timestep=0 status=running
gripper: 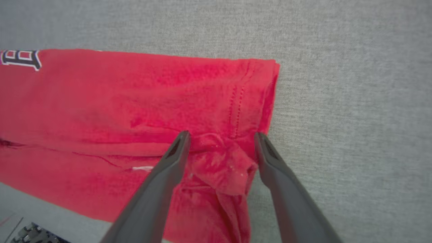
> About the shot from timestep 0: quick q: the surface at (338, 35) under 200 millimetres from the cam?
yes
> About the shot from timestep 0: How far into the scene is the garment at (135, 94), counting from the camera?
approx. 124 millimetres
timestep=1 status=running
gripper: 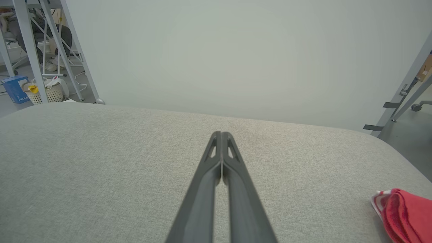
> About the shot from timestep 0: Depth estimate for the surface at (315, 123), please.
approx. 104 millimetres
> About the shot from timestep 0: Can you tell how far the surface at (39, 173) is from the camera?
approx. 143 millimetres
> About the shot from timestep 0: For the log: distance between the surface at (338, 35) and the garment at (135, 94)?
approx. 147 millimetres
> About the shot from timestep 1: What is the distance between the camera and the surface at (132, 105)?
approx. 674 millimetres
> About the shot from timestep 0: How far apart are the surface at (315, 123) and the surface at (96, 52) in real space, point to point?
approx. 178 millimetres
